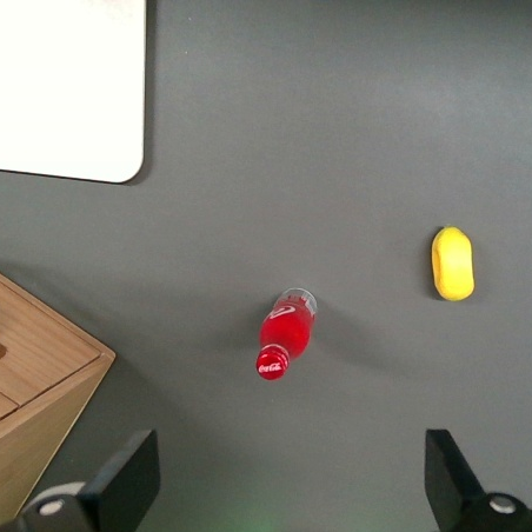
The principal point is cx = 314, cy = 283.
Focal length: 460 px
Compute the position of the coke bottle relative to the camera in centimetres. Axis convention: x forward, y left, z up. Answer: [44.2, 2.7, -5.2]
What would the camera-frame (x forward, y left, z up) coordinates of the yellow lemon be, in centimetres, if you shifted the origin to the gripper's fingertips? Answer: [34.7, -16.0, 7.5]
